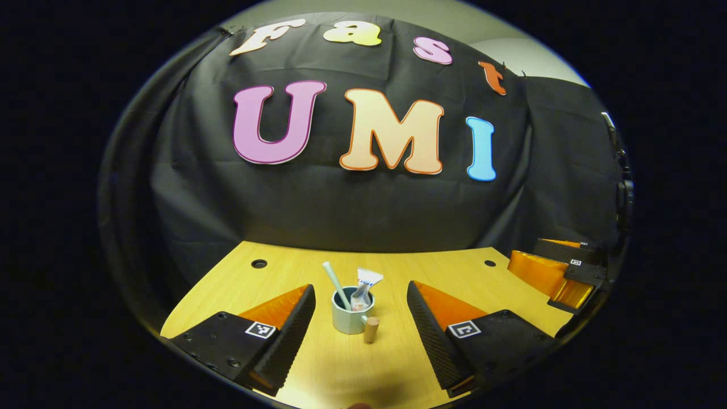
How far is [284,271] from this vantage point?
1.359 feet

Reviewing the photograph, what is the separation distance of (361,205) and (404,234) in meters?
0.194

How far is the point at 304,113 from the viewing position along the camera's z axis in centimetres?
43.8

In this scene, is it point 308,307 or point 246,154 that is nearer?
point 308,307

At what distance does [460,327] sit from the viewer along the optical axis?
0.206 ft

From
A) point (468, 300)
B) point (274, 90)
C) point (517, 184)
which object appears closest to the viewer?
point (468, 300)

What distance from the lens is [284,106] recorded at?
424 mm

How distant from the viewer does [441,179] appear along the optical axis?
57.2 centimetres

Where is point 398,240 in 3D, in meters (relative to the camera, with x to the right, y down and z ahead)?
(0.125, 0.133, 0.622)

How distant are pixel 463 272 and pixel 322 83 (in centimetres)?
77.4

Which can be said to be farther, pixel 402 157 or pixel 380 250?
pixel 380 250

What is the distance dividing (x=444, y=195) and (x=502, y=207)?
1.171ft

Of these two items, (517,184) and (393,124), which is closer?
(393,124)

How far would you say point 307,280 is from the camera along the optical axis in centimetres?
39.8

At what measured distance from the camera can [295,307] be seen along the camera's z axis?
9.5 cm

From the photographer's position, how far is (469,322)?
0.211ft

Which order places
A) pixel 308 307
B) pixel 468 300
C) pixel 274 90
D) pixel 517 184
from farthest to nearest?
pixel 517 184 → pixel 274 90 → pixel 468 300 → pixel 308 307

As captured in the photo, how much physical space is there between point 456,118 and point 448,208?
1.231 feet

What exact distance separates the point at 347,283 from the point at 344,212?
0.250 meters

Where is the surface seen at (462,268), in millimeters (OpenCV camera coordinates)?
(314, 222, 484)

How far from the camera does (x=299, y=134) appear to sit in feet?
1.509

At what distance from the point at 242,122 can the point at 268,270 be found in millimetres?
503

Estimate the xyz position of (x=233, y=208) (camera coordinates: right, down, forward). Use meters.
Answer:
(-0.447, 0.003, 0.510)
